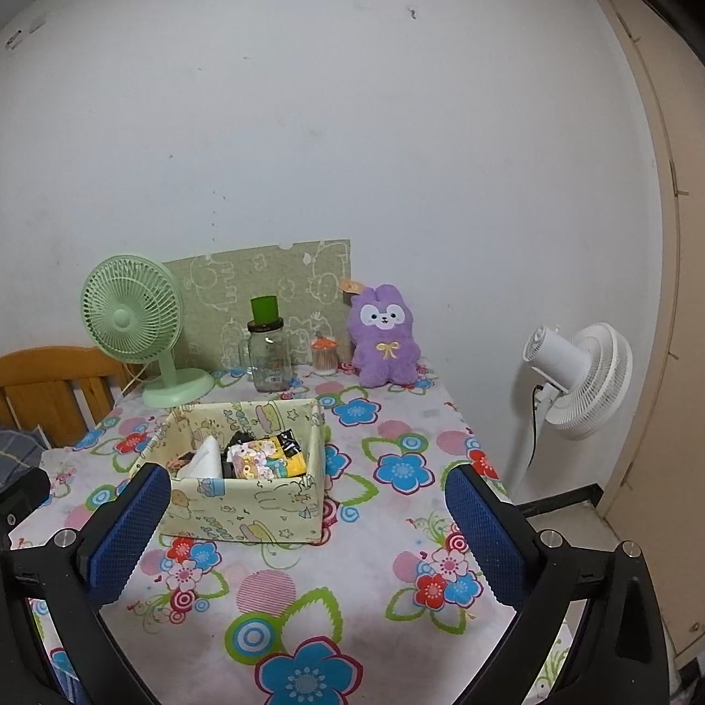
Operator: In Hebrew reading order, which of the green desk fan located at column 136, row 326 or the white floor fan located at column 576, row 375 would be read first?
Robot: The white floor fan
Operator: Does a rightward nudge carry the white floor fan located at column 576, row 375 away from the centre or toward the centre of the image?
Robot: Away from the centre
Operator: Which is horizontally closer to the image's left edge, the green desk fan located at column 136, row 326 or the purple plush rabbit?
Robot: The green desk fan
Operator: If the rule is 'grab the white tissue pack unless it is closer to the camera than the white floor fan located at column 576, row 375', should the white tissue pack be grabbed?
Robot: No
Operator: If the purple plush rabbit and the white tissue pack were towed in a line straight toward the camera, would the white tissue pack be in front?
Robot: Yes
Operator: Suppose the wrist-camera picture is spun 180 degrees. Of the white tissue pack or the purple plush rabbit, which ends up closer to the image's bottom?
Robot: The purple plush rabbit
